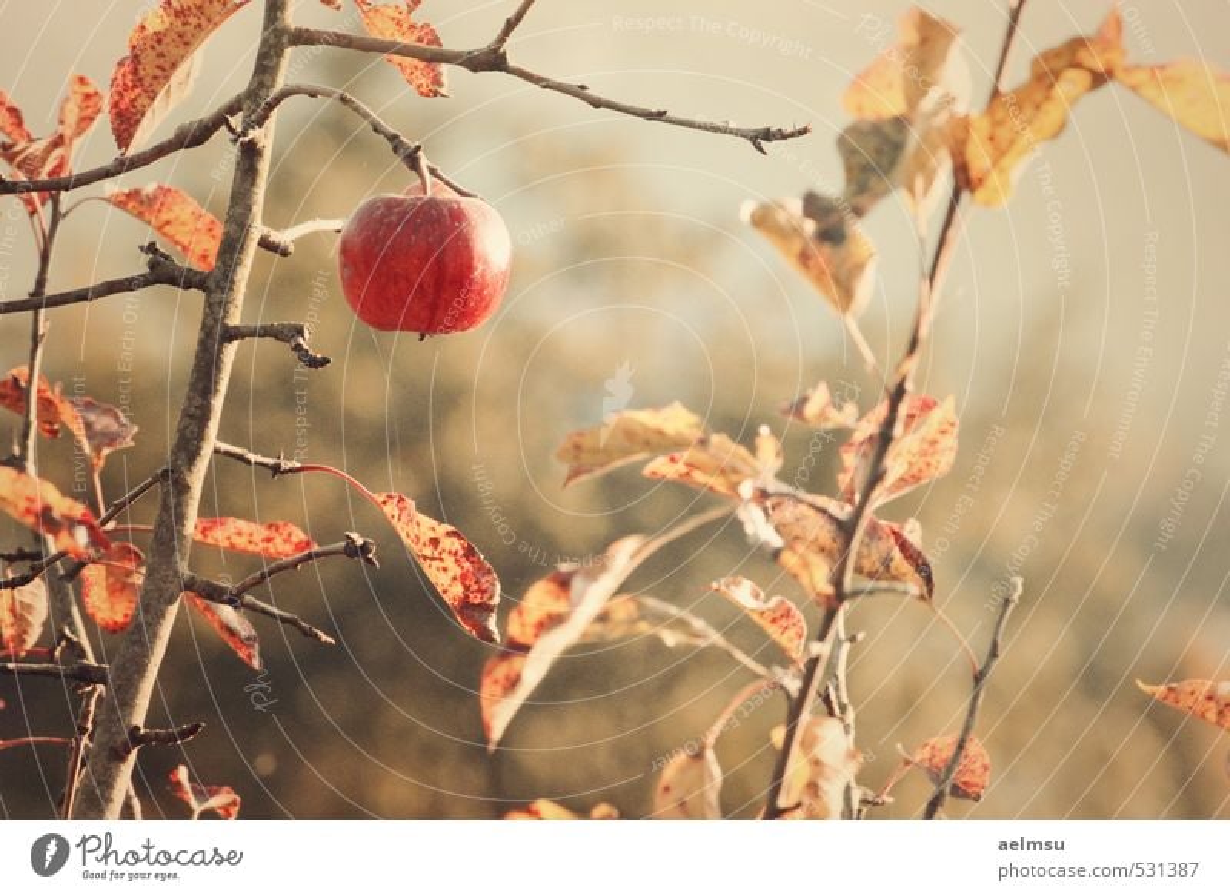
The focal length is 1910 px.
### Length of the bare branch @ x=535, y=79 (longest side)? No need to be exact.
8 inches.

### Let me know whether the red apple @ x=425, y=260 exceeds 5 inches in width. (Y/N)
N.

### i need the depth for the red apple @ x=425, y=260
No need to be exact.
28 inches.

